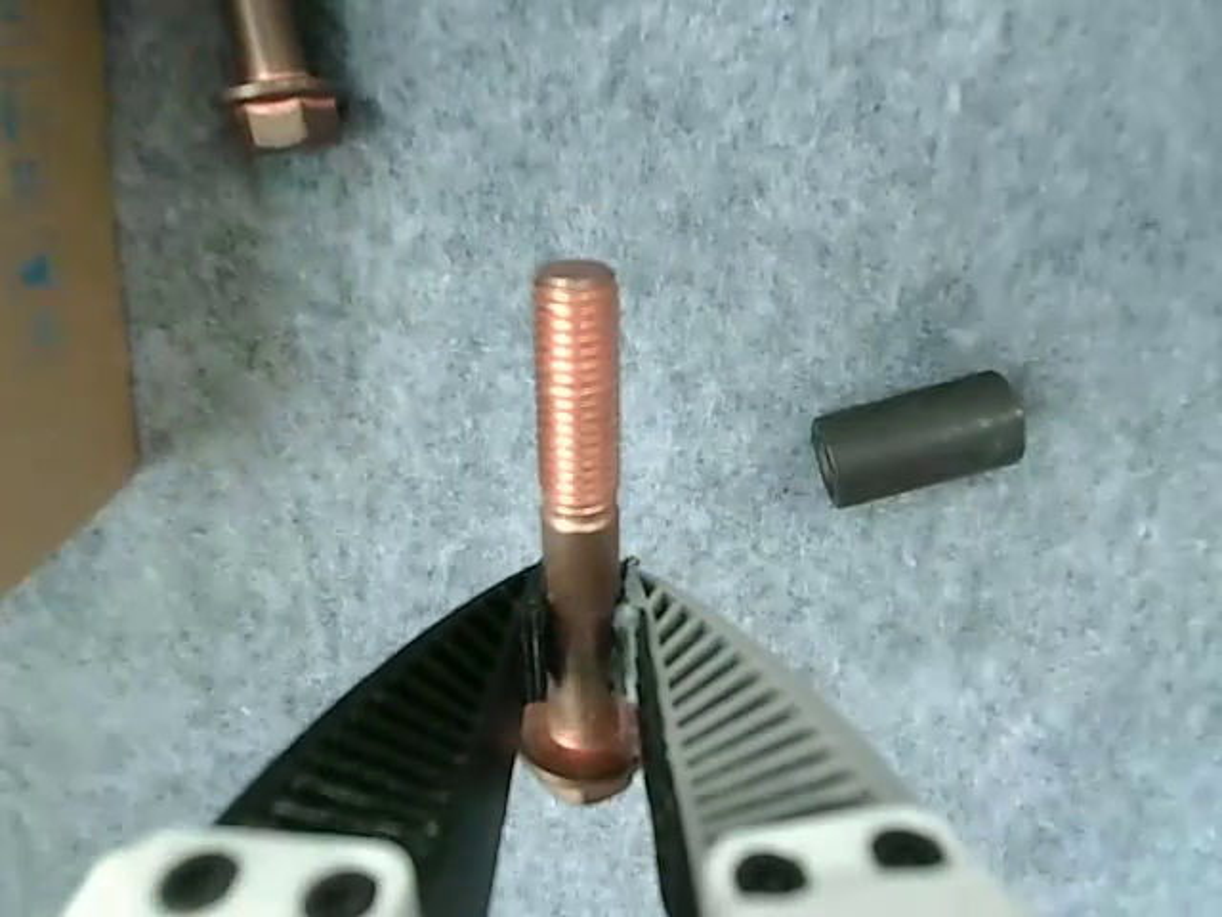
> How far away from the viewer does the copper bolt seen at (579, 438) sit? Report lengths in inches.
4.2 inches
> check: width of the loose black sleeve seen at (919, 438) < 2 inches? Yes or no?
yes
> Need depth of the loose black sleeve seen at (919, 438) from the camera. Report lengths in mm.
154 millimetres
